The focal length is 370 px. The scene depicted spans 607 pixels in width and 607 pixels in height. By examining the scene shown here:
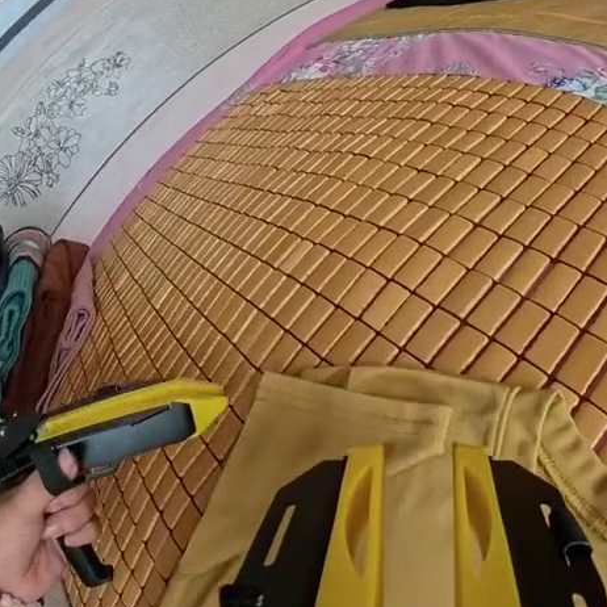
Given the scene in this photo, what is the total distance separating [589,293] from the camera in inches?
7.73

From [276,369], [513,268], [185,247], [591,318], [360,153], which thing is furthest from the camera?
[185,247]

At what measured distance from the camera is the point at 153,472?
33.2 centimetres

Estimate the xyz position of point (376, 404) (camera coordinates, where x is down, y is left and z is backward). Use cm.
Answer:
(6.3, -4.6, -22.9)

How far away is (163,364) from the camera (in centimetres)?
41.0

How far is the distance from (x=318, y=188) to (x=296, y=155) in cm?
11.4

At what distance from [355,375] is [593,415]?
0.507ft

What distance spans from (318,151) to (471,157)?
8.07 inches

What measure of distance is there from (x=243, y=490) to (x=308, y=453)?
6.4cm

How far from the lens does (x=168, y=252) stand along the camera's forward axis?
0.562 m

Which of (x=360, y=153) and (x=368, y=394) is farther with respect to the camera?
(x=360, y=153)

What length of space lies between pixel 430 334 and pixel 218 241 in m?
0.320

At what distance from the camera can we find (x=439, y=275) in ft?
0.872

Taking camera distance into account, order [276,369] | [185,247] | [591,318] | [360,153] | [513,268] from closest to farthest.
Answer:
[591,318], [513,268], [276,369], [360,153], [185,247]

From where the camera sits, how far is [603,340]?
0.175 metres

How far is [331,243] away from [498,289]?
0.532 feet

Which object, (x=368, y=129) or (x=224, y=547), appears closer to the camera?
(x=224, y=547)

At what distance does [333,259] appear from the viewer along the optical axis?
33.7cm

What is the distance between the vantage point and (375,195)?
1.189ft

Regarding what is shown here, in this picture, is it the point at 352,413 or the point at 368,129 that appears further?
the point at 368,129

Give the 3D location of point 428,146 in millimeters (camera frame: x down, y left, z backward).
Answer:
(-169, -115, -371)

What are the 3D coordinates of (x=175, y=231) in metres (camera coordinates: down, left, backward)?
(-0.117, 0.198, -0.591)

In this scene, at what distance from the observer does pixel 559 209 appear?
0.249m
